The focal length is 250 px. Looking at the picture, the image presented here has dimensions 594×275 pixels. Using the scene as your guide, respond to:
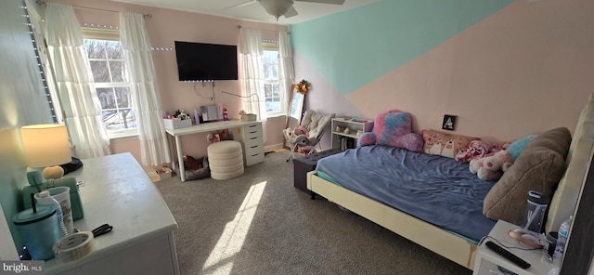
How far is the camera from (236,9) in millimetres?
3533

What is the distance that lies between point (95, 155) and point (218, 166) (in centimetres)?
148

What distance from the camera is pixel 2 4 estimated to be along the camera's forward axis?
1.32 meters

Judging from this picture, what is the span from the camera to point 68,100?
287cm

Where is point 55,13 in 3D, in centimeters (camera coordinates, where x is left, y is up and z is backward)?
(263, 135, -270)

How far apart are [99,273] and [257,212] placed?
171 cm

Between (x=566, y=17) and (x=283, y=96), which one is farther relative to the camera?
(x=283, y=96)

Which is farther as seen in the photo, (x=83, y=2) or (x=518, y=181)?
(x=83, y=2)

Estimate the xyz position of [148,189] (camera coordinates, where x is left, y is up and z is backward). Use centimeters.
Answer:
(91, -31, -151)

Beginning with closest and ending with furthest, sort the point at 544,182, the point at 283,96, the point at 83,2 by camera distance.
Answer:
the point at 544,182 < the point at 83,2 < the point at 283,96

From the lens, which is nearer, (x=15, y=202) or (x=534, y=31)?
(x=15, y=202)

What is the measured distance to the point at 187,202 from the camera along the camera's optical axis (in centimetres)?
286

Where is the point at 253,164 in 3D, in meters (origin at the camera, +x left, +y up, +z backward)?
(0.71, -0.45, -4.09)

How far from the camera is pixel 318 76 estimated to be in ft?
14.4

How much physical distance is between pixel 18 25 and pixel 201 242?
78.2 inches

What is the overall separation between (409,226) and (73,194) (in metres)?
2.07

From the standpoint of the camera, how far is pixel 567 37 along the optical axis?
2.09 m

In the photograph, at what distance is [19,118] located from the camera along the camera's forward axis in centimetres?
129

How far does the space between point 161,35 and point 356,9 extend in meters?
2.79

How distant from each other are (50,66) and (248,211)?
100 inches

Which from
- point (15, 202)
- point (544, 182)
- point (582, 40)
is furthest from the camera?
point (582, 40)

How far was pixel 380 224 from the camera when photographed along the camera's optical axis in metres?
2.08

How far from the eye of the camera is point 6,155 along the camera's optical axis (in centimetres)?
105
